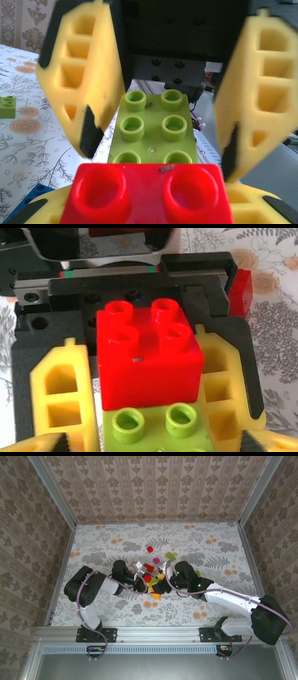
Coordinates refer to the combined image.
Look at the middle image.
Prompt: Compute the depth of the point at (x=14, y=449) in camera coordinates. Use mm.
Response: 79 mm

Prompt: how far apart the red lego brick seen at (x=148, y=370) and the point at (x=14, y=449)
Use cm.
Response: 4.1 cm

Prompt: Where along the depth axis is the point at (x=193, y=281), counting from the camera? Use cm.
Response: 12.8 cm

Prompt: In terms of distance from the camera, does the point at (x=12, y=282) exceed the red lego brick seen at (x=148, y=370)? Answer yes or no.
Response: yes

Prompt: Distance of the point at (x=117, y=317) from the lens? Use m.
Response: 0.098 m

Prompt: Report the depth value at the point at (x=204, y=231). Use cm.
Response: 37.6 cm

